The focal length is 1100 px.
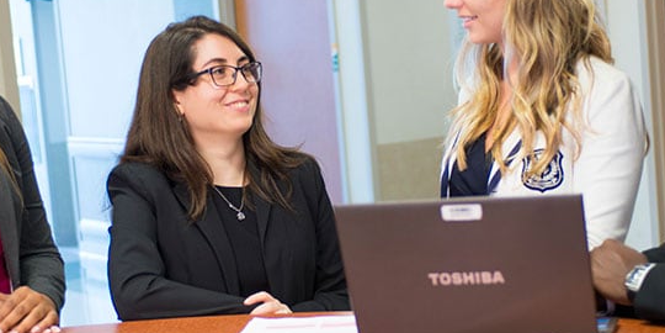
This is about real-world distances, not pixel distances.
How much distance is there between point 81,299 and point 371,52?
2.44m

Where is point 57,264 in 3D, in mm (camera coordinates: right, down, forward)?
(-616, 219, 2485)

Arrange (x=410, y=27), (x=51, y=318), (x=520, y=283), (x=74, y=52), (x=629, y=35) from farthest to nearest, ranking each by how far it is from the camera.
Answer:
(x=74, y=52) → (x=410, y=27) → (x=629, y=35) → (x=51, y=318) → (x=520, y=283)

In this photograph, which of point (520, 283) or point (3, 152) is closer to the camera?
point (520, 283)

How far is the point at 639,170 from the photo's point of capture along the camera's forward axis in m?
2.23

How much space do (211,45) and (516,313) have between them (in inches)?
46.8

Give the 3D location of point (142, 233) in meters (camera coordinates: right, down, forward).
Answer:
(-0.41, 0.14, 2.37)

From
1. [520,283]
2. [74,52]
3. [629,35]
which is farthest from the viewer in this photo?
[74,52]

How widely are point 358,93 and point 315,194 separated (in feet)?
13.8

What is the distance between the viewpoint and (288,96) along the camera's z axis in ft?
24.2

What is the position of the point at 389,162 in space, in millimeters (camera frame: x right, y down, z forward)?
(355, -27, 6816)

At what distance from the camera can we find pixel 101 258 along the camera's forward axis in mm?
8611

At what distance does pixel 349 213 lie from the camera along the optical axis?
1583 mm

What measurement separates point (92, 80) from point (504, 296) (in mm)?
7287

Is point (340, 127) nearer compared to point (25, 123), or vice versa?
point (340, 127)

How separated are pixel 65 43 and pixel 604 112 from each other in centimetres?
716

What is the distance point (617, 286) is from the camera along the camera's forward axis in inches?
67.9

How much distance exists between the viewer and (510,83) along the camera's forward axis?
7.91 feet

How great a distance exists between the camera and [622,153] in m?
2.19

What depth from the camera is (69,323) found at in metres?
6.24

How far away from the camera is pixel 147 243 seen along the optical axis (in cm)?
236

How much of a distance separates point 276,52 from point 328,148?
77 centimetres
